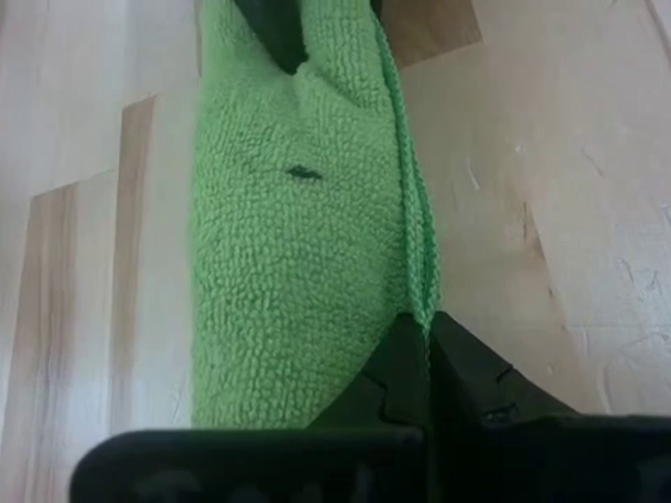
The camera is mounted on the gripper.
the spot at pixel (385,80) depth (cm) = 13.3
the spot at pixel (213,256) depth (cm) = 11.9
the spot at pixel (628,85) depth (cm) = 11.1
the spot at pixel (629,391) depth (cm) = 9.3
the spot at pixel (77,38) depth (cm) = 19.6
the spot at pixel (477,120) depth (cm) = 12.3
